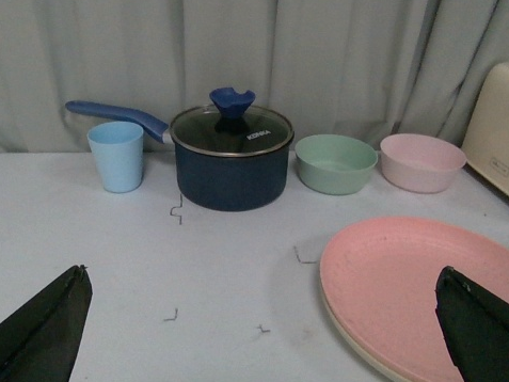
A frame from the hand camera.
**Question:** Would a move to the left bring the gripper in line with the pink plate at (382, 265)?
**Answer:** No

**Question:** In gripper-forward terms, how far away is the pink plate at (382, 265) from the tips (centimetres)?
**Answer:** 27.6 cm

